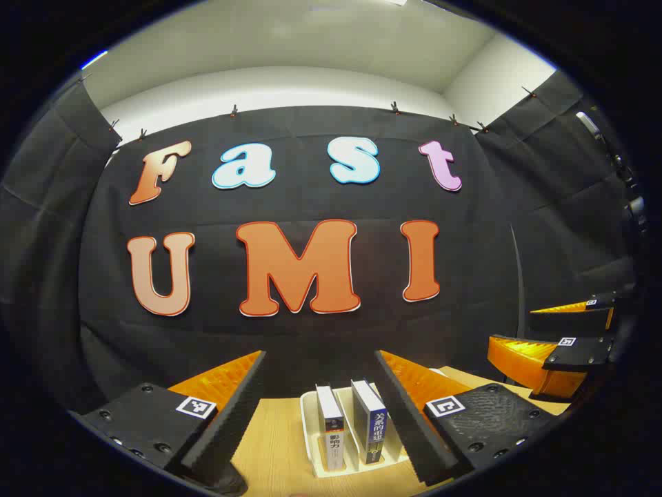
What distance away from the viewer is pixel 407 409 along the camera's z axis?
0.226 ft

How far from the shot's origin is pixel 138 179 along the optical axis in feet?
2.125

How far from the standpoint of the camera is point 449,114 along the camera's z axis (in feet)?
3.622

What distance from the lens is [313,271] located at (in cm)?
67.1

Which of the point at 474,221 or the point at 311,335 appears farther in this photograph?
the point at 474,221

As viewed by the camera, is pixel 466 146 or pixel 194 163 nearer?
pixel 194 163

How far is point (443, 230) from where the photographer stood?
2.548 ft

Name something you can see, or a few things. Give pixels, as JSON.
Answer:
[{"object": "white desk rack", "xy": [310, 431]}, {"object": "light wooden table", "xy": [274, 449]}]

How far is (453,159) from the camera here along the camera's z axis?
85.3cm

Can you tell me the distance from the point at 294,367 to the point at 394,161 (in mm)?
930

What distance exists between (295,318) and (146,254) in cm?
61.7

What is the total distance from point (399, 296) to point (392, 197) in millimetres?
395

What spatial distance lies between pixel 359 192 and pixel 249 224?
394 millimetres

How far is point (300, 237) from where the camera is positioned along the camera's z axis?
2.246 feet

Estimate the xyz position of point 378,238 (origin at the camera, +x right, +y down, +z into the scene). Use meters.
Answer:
(0.160, -0.038, 0.722)

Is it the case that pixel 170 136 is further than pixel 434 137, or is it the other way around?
pixel 434 137

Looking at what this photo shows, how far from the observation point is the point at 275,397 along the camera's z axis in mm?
615

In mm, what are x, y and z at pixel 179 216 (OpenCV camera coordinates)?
(-538, -135, 647)
